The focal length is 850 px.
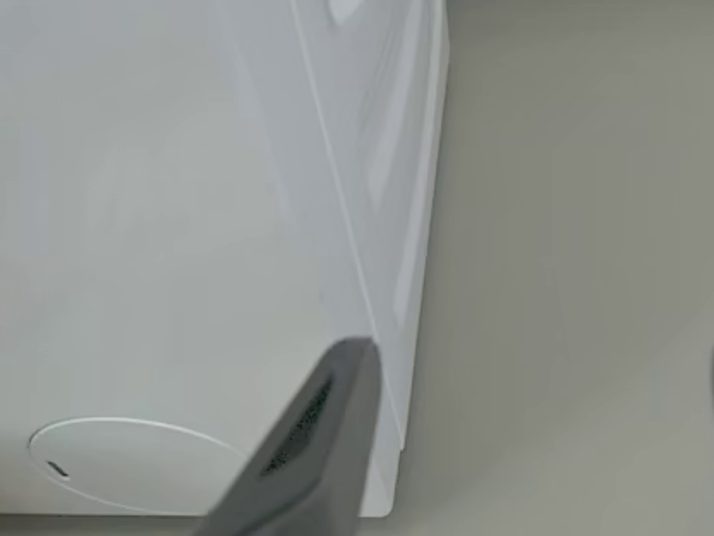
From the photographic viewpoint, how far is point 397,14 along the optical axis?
534 mm

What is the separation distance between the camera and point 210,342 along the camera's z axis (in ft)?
1.178

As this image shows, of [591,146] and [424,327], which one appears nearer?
[424,327]

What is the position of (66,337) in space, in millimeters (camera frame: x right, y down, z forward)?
(-114, 28, 368)

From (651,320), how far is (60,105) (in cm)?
41.9

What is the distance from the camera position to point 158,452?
438mm

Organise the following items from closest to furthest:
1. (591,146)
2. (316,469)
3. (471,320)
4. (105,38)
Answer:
(316,469)
(105,38)
(471,320)
(591,146)

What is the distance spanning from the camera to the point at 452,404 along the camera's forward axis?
0.552 meters

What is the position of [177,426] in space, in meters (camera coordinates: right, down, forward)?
(-0.081, 0.074, 0.415)

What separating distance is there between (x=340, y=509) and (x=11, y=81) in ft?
0.705

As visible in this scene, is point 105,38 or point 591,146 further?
point 591,146

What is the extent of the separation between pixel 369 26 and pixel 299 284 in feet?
0.564

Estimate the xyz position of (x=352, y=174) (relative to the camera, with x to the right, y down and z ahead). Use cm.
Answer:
(-0.1, -4.2, 38.8)

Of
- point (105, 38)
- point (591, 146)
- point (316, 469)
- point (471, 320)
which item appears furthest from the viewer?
point (591, 146)

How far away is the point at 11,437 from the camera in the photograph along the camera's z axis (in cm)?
44.1

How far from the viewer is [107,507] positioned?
0.494 meters

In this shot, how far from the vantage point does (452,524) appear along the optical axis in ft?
1.619

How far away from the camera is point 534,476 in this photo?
0.504m

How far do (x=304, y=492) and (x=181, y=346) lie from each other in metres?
0.283

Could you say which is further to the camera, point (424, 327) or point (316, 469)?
point (424, 327)

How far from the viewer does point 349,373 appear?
0.342ft

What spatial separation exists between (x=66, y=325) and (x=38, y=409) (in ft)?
0.244

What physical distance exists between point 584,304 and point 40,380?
350 millimetres
